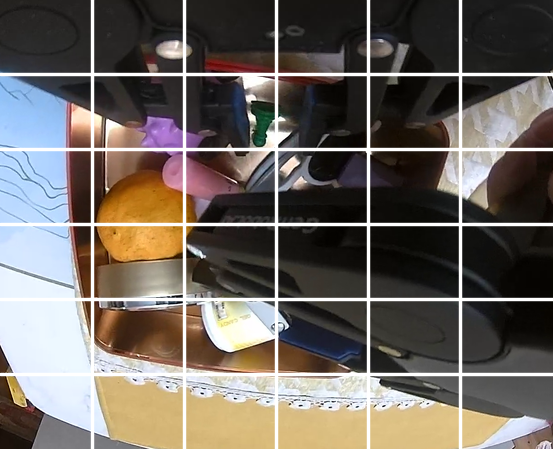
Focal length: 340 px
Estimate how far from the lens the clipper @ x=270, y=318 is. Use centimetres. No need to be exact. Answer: 18 centimeters or so.
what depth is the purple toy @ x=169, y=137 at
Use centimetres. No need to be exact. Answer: That's 14 centimeters.
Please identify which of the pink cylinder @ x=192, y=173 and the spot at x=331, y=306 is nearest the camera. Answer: The spot at x=331, y=306.
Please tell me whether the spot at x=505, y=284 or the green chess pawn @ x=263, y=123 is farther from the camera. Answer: the green chess pawn @ x=263, y=123
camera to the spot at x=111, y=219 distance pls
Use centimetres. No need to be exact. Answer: 15 centimeters from the camera.
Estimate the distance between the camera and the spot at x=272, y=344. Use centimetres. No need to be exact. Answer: About 23 centimeters from the camera.
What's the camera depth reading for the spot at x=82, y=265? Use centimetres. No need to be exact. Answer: The spot at x=82, y=265 sits about 17 centimeters away.
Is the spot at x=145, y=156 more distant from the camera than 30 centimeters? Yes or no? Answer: No
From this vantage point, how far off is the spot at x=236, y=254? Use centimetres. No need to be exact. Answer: About 8 centimeters.
